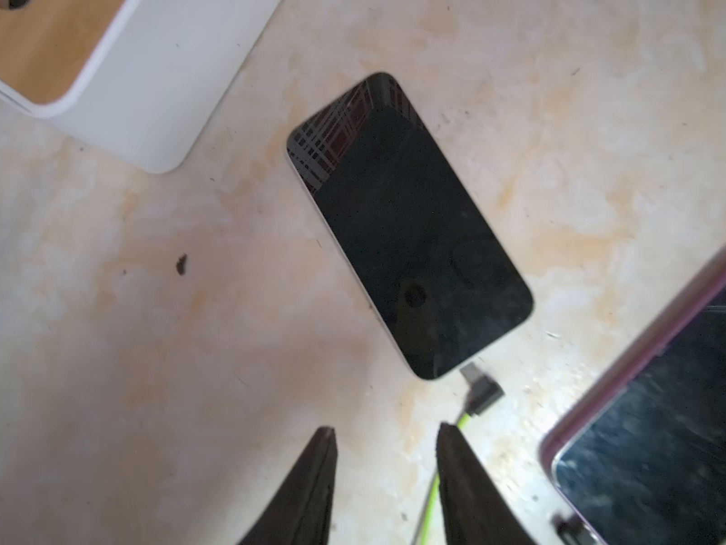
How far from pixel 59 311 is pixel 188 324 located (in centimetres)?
8.3

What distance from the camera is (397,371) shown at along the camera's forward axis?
159mm

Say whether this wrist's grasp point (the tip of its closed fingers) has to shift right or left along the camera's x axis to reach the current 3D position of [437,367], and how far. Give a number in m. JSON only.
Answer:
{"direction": "right", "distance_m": 0.030}

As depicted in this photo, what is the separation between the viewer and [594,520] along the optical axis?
0.432 ft

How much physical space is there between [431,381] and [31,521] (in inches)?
9.22

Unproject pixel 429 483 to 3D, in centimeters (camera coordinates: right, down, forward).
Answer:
(3.4, 9.8, 15.1)

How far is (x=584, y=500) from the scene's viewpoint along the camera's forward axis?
5.24 inches

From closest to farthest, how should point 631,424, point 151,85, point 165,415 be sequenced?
point 631,424
point 151,85
point 165,415

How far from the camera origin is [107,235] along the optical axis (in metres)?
0.195

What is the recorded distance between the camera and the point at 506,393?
14.8 centimetres

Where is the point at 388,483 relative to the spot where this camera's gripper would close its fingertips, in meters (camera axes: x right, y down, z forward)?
(0.006, 0.050, 0.059)

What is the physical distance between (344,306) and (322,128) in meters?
0.091

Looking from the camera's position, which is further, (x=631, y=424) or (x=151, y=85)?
(x=151, y=85)

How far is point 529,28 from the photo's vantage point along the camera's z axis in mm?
163

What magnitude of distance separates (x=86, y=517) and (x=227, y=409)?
0.096 m

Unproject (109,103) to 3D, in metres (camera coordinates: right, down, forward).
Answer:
(-0.113, -0.071, 0.145)

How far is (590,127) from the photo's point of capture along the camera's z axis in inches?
6.00

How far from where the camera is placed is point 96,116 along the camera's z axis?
14.5 centimetres

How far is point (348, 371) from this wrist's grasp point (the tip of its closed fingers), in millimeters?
69

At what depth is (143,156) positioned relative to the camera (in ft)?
0.573

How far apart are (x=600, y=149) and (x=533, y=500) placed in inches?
6.64

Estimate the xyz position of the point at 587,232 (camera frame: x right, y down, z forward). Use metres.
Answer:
(0.116, -0.019, 0.148)

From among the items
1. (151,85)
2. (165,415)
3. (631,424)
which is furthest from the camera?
(165,415)

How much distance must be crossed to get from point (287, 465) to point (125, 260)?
14.5 cm

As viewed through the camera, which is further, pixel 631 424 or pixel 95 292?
pixel 95 292

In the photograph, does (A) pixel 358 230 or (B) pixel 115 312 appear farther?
(B) pixel 115 312

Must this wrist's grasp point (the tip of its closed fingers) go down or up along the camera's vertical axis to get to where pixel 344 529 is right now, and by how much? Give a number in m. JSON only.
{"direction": "down", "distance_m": 0.072}
